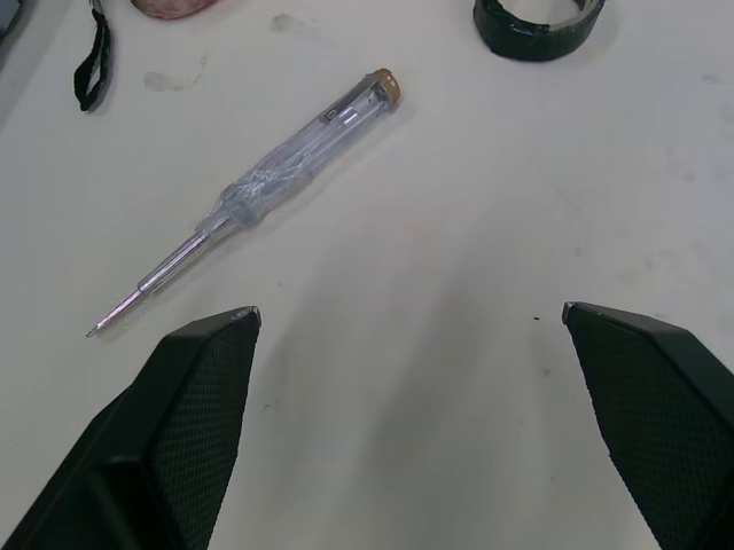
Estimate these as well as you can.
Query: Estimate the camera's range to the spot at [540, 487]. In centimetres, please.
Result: About 11.0 cm.
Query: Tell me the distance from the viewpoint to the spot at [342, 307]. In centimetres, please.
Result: About 14.6 cm from the camera.
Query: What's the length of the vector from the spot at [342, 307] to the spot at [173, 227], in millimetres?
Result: Roughly 71 mm in a straight line.
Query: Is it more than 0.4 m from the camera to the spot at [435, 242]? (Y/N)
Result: N
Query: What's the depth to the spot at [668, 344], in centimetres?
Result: It's about 7.0 cm away.
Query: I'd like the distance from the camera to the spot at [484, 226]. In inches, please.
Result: That's 5.9 in.
